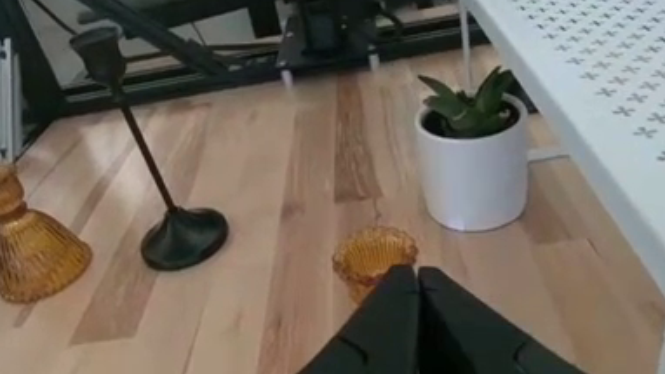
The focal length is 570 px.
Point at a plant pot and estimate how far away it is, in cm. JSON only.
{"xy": [472, 169], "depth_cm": 36.5}
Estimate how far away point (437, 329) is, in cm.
8.2
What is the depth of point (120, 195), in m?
0.52
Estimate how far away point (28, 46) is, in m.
0.66
